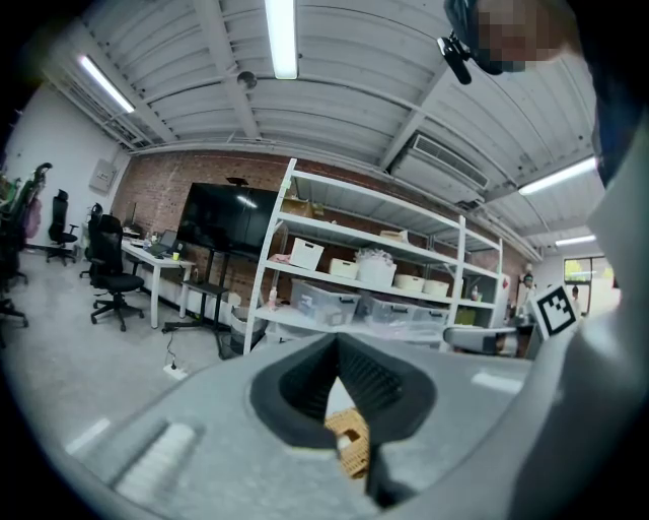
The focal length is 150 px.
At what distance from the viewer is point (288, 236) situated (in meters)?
1.830

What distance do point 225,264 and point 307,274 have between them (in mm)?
973

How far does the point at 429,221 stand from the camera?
1.598 meters

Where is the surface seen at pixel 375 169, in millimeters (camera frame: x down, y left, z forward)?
(-1243, -606, 1923)

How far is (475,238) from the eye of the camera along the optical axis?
1.524 meters

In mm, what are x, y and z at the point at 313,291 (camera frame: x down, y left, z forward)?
(280, 151, 1260)

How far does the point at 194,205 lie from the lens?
4.315ft

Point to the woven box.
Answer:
[352, 448]

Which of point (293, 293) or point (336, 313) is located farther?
point (293, 293)

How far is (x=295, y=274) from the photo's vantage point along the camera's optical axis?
179.8cm

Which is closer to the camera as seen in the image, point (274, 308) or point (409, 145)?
point (274, 308)

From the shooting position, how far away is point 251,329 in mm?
1130

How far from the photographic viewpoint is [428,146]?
135.3 centimetres

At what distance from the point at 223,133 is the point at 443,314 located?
3.996 meters

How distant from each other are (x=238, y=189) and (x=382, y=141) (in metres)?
1.888

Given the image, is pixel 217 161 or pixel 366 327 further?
pixel 217 161

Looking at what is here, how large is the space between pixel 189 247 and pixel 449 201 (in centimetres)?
397.5

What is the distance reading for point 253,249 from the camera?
1.369m
